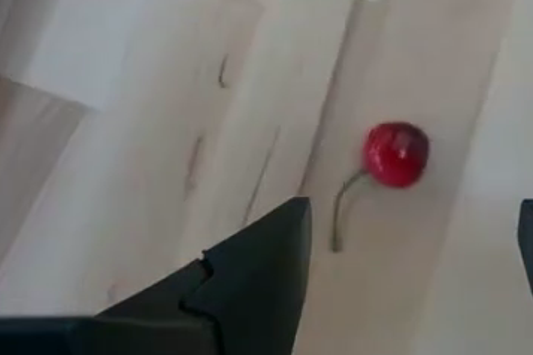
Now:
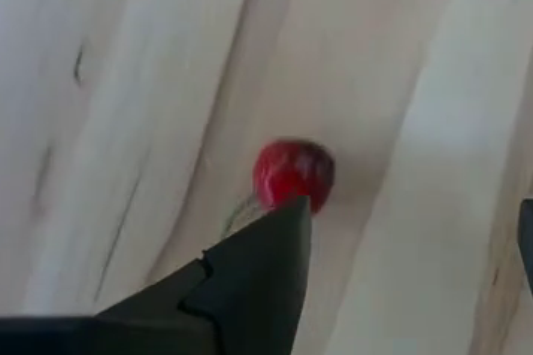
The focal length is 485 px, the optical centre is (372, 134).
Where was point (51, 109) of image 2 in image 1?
[201, 106]
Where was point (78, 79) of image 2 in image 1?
[221, 85]
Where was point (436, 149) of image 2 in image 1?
[511, 133]
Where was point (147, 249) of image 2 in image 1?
hidden
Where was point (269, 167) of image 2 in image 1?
[377, 144]
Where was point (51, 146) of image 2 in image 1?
[201, 135]
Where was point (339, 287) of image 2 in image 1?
[432, 251]
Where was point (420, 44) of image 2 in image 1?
[493, 46]
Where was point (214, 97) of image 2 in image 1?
[327, 94]
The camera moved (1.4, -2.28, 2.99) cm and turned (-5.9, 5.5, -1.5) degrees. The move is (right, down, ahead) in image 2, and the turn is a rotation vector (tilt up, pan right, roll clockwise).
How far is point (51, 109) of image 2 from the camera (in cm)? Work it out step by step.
Match in image 1: (201, 106)
Lens distortion: small
Corrected for the turn = (201, 106) rotated by (5.9, -5.5, 1.5) degrees = (146, 48)
Disparity in x = 146 - 51 = 95 px
Pixels from centre = 146 - 372 = -226 px
Depth = (focal length * move right - pixels from centre * move ahead) / disparity = (485 * 1.4 - (-226) * 2.99) / 95 = (679 - (-675.74)) / 95 = 1354.74 / 95 = 14.3 cm
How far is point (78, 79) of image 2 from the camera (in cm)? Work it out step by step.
Match in image 1: (221, 85)
Lens distortion: small
Corrected for the turn = (221, 85) rotated by (5.9, -5.5, 1.5) degrees = (167, 26)
Disparity in x = 167 - 78 = 89 px
Pixels from centre = 167 - 372 = -205 px
Depth = (focal length * move right - pixels from centre * move ahead) / disparity = (485 * 1.4 - (-205) * 2.99) / 89 = (679 - (-612.95)) / 89 = 1291.95 / 89 = 14.5 cm
